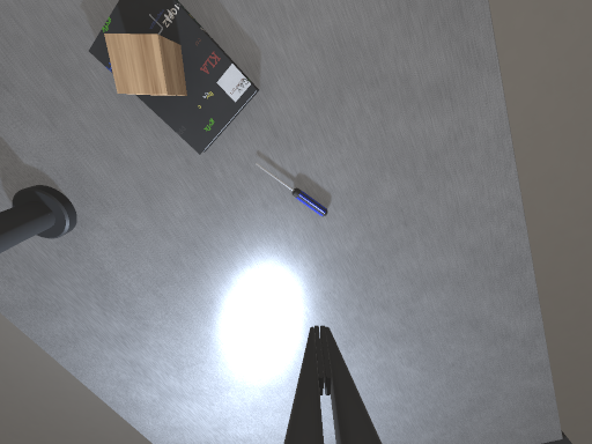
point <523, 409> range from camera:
25.0 in
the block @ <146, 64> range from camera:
11.7 in
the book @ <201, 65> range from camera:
13.7 in
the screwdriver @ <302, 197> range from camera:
16.6 in
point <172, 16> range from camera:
12.9 in
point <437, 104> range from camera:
14.8 in
